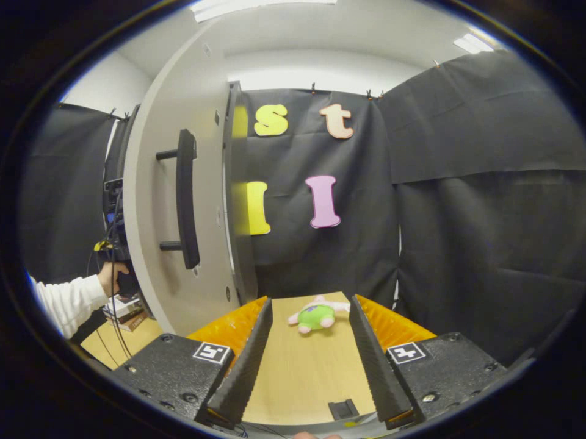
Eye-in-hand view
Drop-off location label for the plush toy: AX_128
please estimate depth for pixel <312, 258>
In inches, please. Around 39.4 inches.
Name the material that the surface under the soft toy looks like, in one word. Wood
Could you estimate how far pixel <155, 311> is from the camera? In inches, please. It's 4.7 inches away.
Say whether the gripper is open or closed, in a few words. The gripper is open.
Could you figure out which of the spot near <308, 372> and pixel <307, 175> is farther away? Farther: pixel <307, 175>
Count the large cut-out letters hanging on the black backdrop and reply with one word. Four
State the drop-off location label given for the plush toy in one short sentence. The drop-off location label for the plush toy is AX_128.
